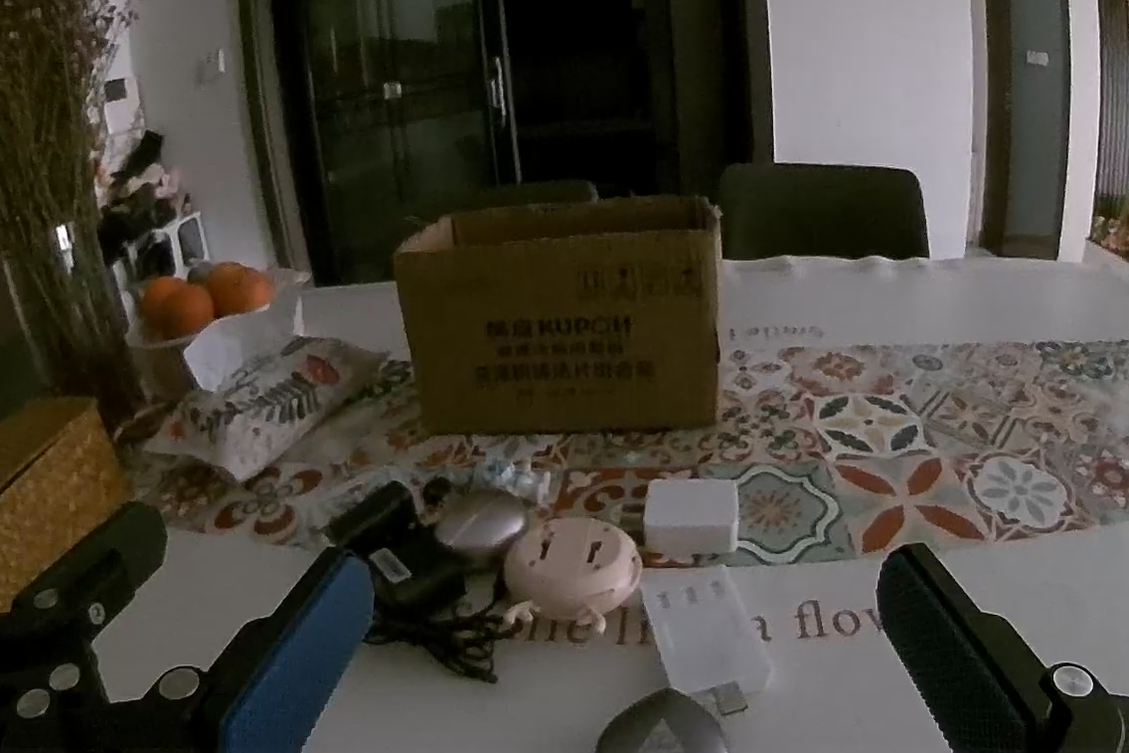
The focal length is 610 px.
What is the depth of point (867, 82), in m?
1.418
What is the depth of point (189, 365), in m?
0.408
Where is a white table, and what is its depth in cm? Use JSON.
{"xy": [1110, 586], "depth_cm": 26.1}
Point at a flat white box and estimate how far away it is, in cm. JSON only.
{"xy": [702, 630], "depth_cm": 27.3}
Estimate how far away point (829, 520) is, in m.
0.355
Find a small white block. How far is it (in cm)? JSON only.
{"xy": [694, 514], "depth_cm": 34.1}
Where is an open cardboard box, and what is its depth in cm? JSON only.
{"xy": [564, 325], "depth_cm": 41.8}
